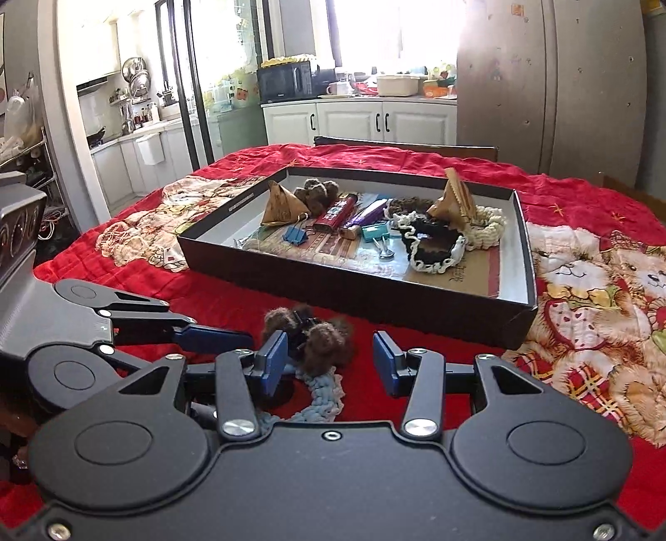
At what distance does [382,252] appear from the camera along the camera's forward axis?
0.961ft

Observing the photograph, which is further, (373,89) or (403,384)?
(373,89)

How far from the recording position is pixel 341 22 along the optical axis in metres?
1.834

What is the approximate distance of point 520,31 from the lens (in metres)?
0.805

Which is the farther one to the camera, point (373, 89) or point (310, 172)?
point (373, 89)

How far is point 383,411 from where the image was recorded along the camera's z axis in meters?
0.163

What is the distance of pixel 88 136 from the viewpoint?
269.9 centimetres

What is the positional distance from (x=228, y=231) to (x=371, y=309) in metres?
0.216

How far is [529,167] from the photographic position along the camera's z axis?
1.105 metres

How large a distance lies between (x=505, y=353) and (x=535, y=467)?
0.556 ft

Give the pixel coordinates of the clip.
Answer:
(321, 346)

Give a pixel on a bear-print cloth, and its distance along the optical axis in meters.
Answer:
(591, 300), 0.204 meters

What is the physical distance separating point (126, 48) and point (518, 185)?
4335 millimetres

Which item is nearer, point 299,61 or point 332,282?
point 332,282

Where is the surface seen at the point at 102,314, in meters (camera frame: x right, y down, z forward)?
(-0.129, 0.030, 0.139)

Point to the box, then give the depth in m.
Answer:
[366, 304], 0.220 m

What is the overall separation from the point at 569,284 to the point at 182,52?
2080mm

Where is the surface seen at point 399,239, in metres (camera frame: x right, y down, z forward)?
(0.070, -0.023, 0.311)

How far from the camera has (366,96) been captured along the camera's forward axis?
1.678 metres

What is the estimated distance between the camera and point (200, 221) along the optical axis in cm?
31.7
